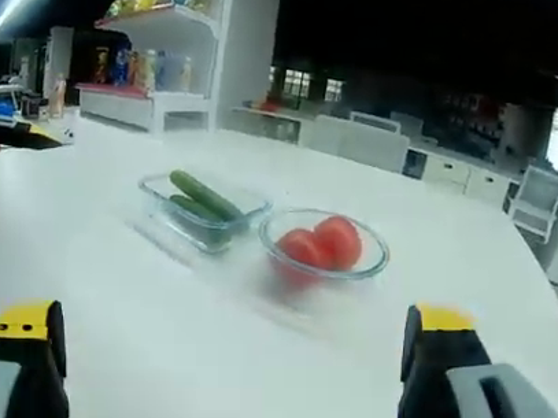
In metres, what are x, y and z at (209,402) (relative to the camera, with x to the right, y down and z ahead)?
(-0.048, 0.160, 0.193)

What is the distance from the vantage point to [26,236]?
298 millimetres

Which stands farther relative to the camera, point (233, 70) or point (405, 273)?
point (233, 70)

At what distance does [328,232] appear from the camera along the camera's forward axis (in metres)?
0.38

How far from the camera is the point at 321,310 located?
0.33 meters

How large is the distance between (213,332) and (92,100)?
1441 mm

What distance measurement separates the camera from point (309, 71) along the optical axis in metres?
3.62

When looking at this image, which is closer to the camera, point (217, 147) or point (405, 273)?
point (405, 273)

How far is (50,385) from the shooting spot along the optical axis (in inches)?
1.86

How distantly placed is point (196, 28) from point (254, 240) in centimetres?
115.7

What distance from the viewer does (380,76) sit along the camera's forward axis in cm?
327.7

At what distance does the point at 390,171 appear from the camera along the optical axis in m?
1.14

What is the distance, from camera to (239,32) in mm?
2848

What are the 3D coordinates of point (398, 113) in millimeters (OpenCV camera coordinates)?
(1555, -1152, 3317)

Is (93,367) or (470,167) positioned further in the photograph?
(470,167)

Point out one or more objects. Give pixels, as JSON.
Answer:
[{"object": "tomato bowl", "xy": [325, 247]}]

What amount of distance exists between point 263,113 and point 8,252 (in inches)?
109.14

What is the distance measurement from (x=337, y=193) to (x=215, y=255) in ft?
1.44
